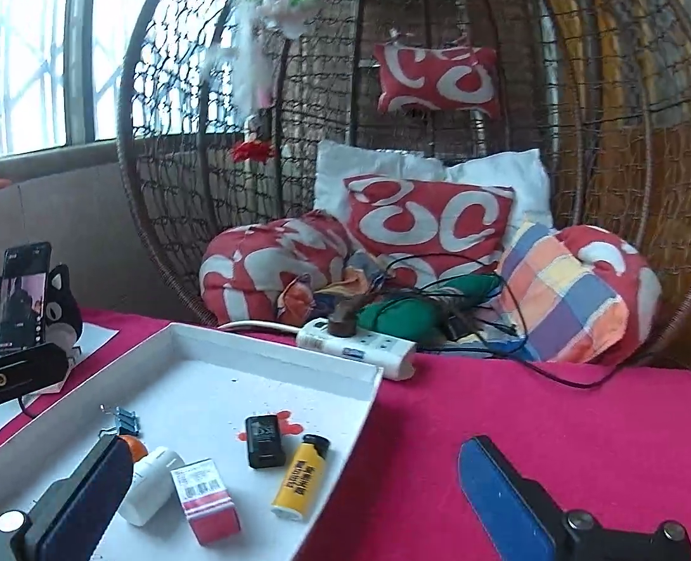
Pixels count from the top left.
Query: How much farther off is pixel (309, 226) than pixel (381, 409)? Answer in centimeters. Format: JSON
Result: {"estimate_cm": 37.3}
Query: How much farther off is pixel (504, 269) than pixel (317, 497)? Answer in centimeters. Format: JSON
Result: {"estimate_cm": 44.6}
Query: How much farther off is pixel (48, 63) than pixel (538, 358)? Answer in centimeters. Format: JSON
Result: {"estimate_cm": 15.4}
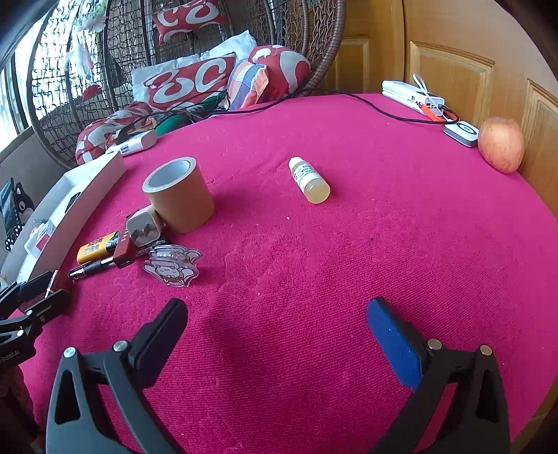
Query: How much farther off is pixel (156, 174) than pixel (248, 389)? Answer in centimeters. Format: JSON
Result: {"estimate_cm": 7.1}
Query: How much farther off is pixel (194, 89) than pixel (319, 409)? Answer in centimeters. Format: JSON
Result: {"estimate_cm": 55.1}
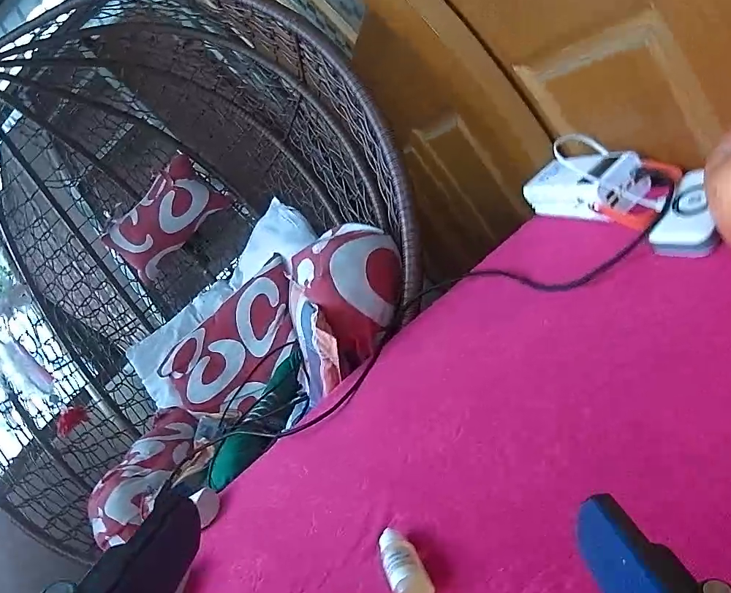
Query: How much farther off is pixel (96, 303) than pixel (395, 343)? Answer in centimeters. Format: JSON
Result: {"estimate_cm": 52.5}
